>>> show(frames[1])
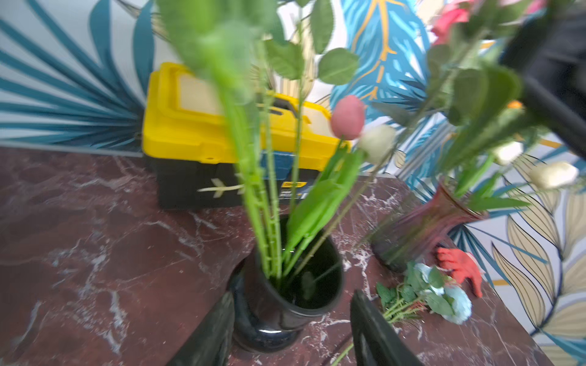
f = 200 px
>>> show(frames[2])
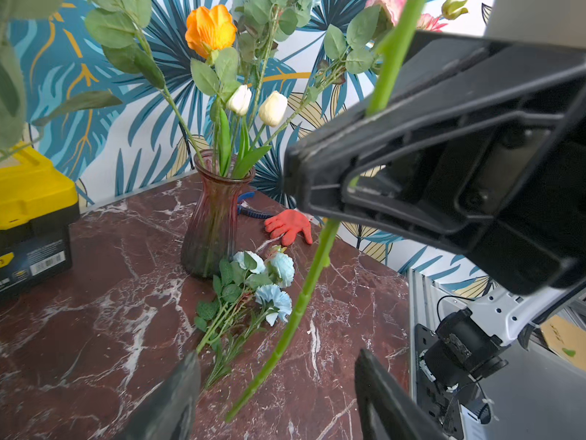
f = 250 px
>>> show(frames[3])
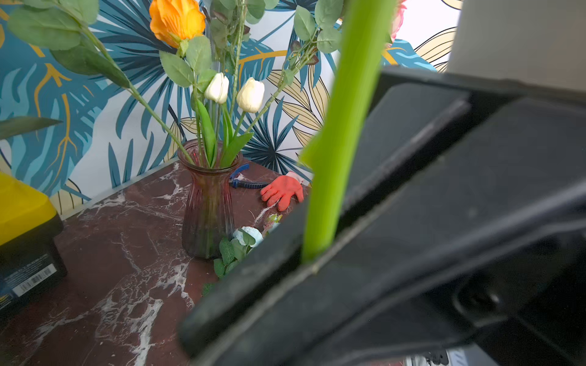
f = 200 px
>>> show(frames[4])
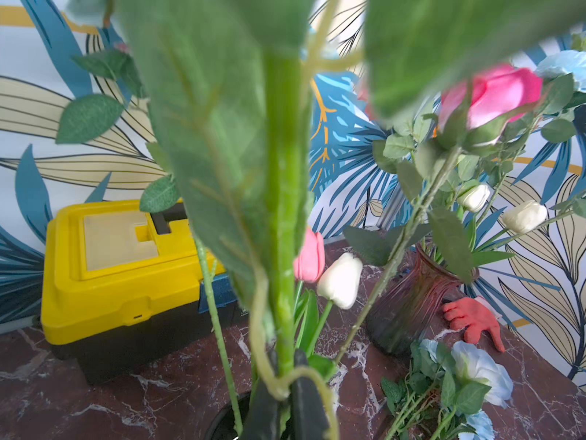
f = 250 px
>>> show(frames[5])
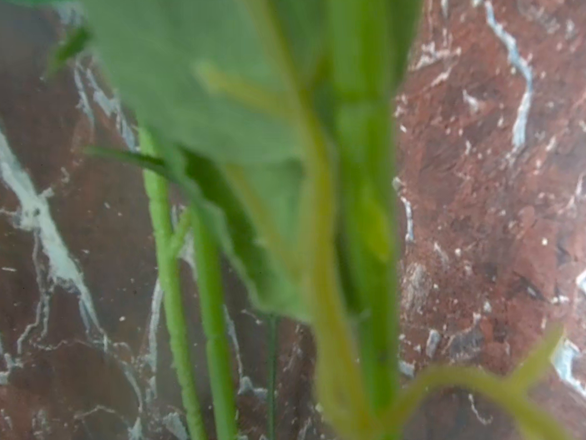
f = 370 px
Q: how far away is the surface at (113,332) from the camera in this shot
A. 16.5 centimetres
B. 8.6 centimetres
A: A
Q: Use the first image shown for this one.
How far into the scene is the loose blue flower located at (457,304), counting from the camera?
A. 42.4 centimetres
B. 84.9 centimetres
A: A
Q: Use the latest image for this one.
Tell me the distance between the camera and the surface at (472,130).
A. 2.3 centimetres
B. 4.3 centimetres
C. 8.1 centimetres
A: C
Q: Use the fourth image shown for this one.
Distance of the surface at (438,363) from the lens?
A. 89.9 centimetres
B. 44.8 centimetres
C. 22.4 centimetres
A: B
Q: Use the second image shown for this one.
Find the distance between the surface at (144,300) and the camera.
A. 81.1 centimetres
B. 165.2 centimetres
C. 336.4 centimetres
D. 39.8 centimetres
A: D
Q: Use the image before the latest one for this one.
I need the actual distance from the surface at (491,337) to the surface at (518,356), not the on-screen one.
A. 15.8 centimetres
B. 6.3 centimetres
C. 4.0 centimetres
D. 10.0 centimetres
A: B
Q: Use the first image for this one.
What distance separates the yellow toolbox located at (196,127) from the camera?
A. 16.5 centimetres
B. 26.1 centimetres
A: B
